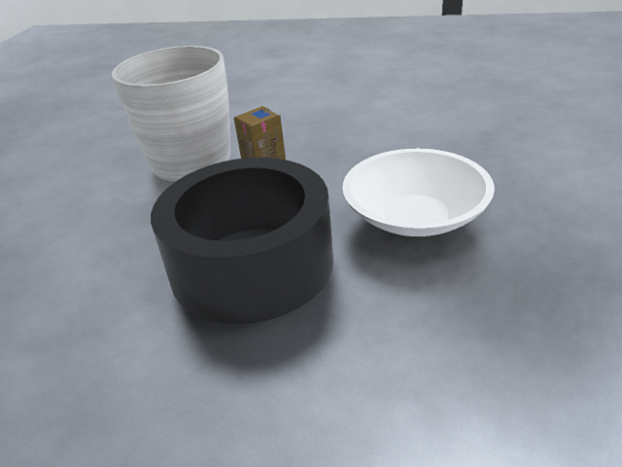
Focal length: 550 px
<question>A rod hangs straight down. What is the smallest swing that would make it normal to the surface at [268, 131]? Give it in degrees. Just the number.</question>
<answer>90</answer>
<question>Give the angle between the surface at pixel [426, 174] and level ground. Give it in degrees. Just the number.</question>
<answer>43</answer>
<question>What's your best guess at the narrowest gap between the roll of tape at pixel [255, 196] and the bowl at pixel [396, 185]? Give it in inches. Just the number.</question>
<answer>0.6</answer>
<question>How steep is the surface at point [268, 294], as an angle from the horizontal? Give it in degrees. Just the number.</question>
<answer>90</answer>
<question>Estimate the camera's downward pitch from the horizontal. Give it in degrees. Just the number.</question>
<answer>36</answer>
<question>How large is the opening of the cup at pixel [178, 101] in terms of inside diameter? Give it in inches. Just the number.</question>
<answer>3.1</answer>
